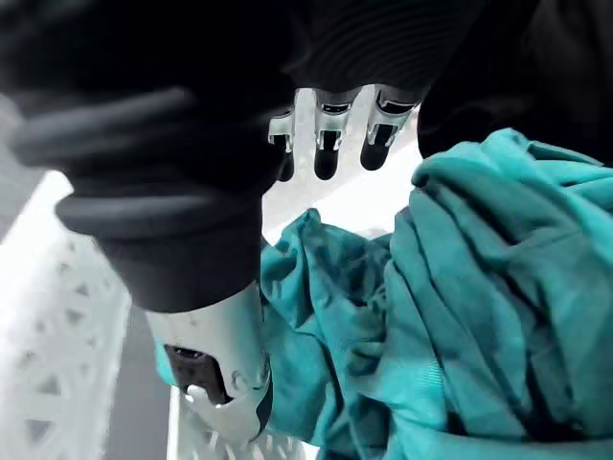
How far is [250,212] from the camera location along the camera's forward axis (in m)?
0.06

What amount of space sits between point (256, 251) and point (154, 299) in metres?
0.03

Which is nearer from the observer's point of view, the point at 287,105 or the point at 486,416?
the point at 287,105

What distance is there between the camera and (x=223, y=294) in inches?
2.61

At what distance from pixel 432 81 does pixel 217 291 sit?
0.08 m

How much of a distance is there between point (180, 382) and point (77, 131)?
6.1 centimetres

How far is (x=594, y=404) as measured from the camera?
2.60 inches

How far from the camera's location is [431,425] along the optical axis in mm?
91

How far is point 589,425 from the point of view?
0.221 feet

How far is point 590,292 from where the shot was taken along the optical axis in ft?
0.23

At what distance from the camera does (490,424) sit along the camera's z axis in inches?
3.27

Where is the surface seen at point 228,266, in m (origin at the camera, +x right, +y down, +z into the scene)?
(-0.016, 0.006, 0.064)

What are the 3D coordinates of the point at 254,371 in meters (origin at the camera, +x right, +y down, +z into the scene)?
(-0.012, 0.035, 0.077)

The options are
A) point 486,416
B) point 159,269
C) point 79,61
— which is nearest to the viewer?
point 79,61

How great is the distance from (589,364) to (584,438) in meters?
0.02

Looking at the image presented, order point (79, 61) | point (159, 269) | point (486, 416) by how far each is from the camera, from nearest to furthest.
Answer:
point (79, 61) → point (159, 269) → point (486, 416)

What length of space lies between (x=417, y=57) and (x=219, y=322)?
0.08m

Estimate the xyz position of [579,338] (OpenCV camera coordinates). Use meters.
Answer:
(0.067, 0.024, 0.068)

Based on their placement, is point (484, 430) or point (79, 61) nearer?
point (79, 61)

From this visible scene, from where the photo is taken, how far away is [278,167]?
61 mm

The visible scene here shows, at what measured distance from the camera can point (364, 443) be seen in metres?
0.11

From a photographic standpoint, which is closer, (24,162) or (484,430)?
(24,162)
